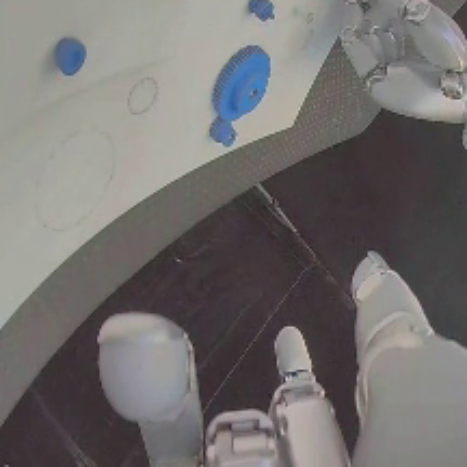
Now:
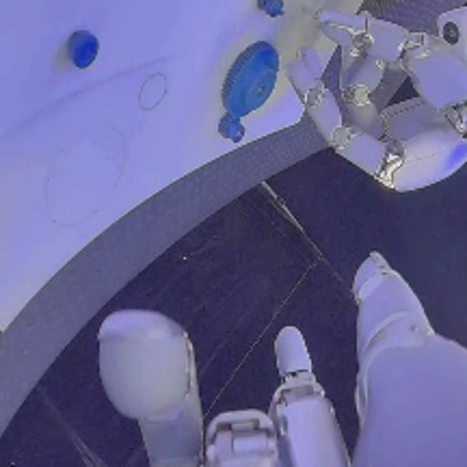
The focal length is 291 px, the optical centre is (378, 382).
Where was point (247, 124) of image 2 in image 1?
[239, 128]
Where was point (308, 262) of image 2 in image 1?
[303, 265]
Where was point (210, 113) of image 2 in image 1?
[201, 117]
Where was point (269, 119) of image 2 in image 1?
[261, 123]
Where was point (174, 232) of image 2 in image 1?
[166, 235]
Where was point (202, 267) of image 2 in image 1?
[197, 268]
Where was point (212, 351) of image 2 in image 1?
[208, 352]
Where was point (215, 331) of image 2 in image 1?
[209, 334]
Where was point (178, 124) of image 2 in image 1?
[169, 128]
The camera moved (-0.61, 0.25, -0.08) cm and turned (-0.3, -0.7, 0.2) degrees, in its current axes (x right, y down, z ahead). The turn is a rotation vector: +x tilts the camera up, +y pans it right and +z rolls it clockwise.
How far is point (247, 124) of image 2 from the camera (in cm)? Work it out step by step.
Match in image 1: (239, 128)
Lens distortion: too large to triangulate
Depth by eye: about 25.2 cm
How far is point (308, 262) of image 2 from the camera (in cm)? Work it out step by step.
Match in image 1: (303, 265)
Lens distortion: too large to triangulate
Depth by eye: about 99.2 cm
